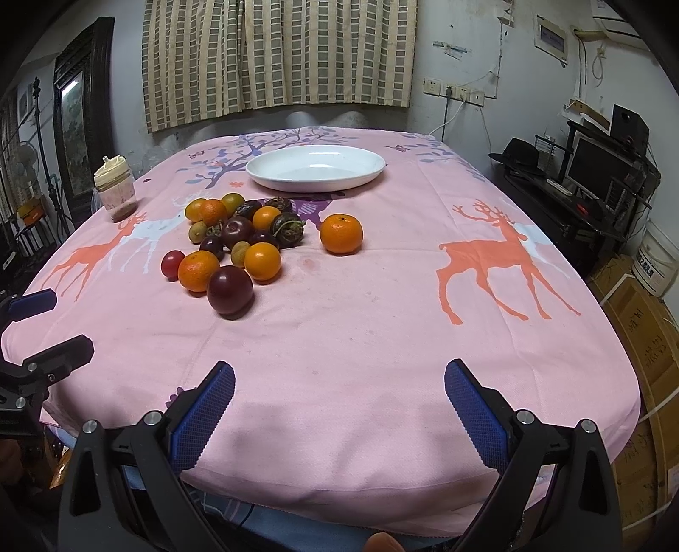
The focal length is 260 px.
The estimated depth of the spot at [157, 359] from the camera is 6.3 inches.
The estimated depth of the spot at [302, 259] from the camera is 10.4 inches.
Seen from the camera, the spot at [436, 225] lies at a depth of 12.5 inches.
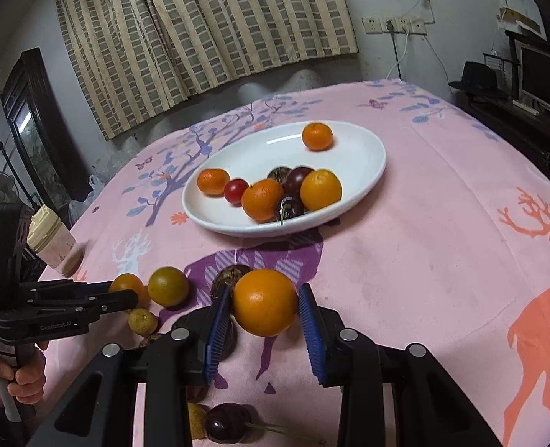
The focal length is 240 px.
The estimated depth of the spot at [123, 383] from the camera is 2.0 inches.
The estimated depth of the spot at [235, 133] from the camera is 19.6 inches.
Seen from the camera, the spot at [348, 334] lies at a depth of 2.9 inches.
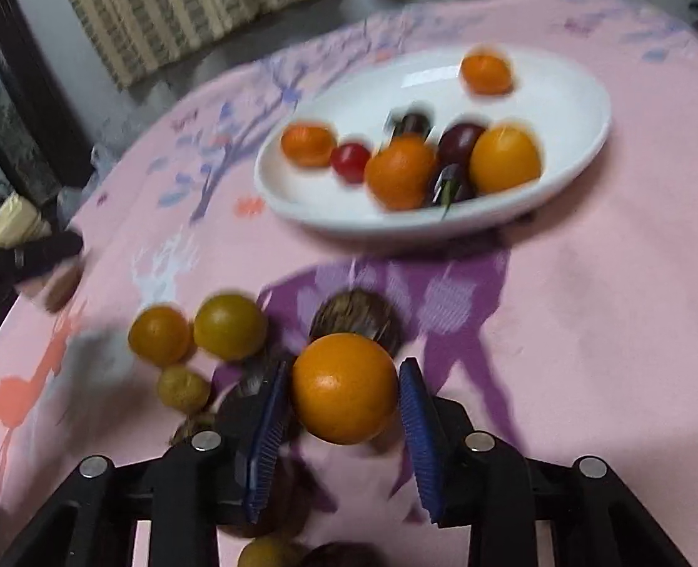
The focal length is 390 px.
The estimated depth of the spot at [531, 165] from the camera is 6.2 inches.
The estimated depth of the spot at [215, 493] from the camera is 2.6 inches.
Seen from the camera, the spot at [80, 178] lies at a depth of 51.5 inches.
